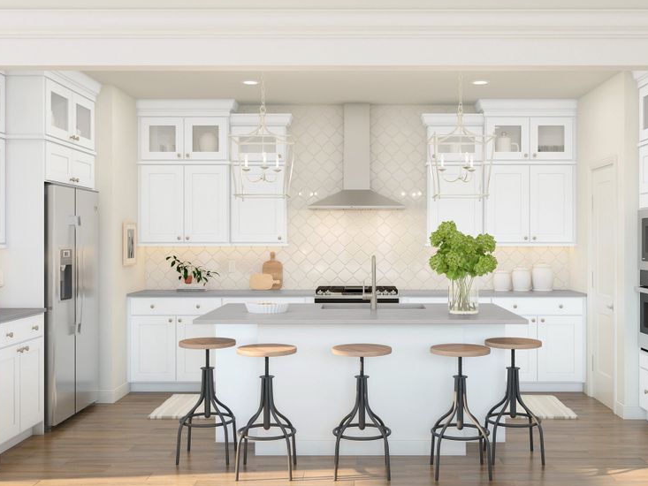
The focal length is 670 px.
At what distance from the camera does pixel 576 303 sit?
6.14 meters

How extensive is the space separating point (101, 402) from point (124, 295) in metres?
0.98

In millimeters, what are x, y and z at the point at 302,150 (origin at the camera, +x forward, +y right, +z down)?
(6940, -217, -961)

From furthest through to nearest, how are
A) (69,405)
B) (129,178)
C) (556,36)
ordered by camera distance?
(129,178) → (69,405) → (556,36)

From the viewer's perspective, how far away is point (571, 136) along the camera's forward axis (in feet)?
21.1

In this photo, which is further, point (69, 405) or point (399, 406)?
point (69, 405)

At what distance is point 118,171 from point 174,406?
7.13ft

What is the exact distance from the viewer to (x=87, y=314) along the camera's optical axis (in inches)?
221

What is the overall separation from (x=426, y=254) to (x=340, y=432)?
10.4 ft

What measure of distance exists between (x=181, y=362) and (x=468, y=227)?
10.0 feet

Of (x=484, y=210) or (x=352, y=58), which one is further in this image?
(x=484, y=210)

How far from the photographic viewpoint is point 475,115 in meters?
6.53

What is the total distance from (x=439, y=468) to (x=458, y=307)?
1.07m

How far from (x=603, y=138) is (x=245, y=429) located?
13.0 ft

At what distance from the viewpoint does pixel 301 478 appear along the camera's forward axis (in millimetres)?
4005

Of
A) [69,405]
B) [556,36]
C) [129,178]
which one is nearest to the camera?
[556,36]

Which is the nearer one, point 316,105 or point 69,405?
point 69,405

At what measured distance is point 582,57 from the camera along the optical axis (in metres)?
3.83

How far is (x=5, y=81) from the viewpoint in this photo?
5086 mm

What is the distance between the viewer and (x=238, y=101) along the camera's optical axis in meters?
6.76

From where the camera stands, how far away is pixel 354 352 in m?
4.02

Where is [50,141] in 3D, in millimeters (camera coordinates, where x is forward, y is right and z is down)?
(5158, -2065, -767)

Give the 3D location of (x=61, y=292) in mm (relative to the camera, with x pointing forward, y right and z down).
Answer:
(5170, -1989, 372)
